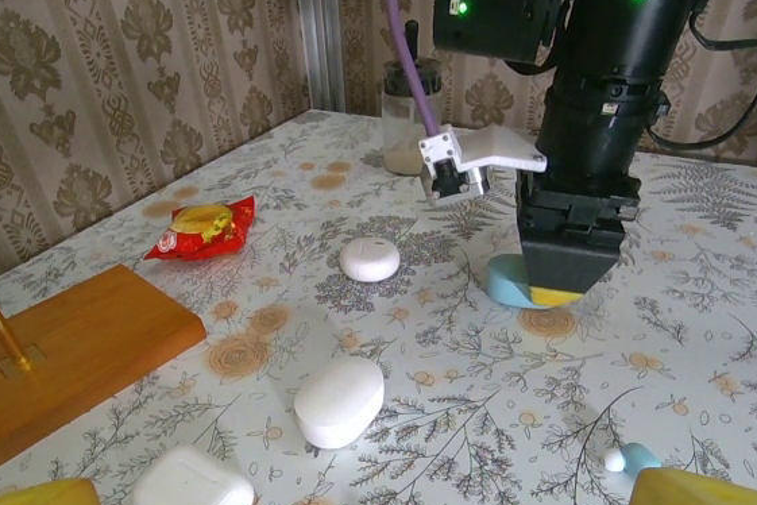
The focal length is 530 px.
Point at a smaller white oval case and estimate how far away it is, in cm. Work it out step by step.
Position in the image: (369, 259)
Edge pixels: (340, 259), (400, 259)
Apparent span = 400 - 340 = 60 px
Physical span ≈ 4.8 cm
Depth = focal length × physical span / apparent span = 530 × 4.8 / 60 = 42.4 cm
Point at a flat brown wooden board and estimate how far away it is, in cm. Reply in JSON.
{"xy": [53, 355], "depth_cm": 35.3}
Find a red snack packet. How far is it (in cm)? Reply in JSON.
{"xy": [204, 230], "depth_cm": 46.0}
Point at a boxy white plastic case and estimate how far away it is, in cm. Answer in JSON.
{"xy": [193, 496], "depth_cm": 25.6}
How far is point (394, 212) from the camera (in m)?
0.52
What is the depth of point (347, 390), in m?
0.30
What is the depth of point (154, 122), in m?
0.59
